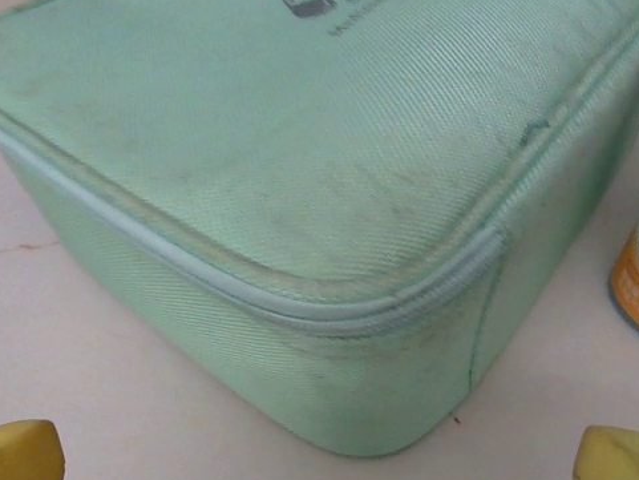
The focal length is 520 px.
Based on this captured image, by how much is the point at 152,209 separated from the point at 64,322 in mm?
119

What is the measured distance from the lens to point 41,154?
156 mm

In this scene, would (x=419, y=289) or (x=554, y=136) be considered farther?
(x=554, y=136)

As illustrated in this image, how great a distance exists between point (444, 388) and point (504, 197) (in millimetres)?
61

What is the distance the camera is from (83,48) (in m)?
0.20

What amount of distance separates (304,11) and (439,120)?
0.09 meters

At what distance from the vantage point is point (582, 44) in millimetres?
170

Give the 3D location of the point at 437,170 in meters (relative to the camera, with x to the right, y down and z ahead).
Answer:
(0.029, -0.017, 0.131)

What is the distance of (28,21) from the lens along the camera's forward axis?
0.21 metres

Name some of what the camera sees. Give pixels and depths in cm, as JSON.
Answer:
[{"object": "green zipped pouch", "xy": [328, 170], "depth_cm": 13.4}]

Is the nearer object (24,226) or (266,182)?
(266,182)

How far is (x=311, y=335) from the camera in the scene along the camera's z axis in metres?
0.12

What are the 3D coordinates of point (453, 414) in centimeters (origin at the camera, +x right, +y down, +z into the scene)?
(4.7, 6.1, 18.2)

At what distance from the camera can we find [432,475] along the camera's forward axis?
168mm

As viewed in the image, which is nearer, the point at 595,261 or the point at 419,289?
the point at 419,289

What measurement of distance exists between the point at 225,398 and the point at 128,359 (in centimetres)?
4.6

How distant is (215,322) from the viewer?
145mm

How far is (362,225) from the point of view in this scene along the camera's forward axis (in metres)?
0.12
